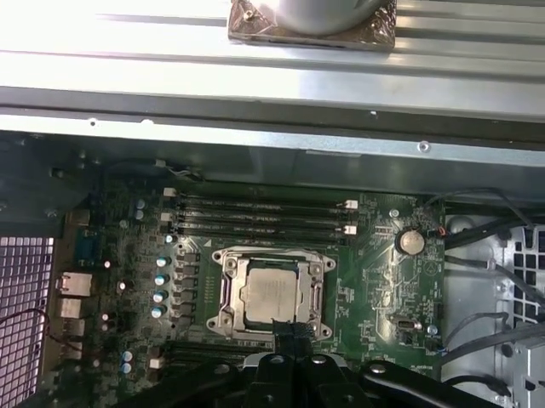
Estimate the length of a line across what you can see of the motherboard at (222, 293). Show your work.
Physical size: about 30.5 cm
Edge pixels: (62, 291), (441, 297)
Size in the image = sqrt((441 - 62)^2 + (297 - 291)^2) = 379 px
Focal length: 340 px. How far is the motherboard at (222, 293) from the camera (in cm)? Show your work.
Distance from the camera = focal length * physical size / size in the image = 340 * 30.5 / 379 = 27.4 cm
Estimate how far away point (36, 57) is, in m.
0.331
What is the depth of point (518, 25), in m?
0.329
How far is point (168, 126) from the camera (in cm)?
14.2
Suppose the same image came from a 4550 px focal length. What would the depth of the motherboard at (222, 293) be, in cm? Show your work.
Distance from the camera = focal length * physical size / size in the image = 4550 * 30.5 / 379 = 366.2 cm
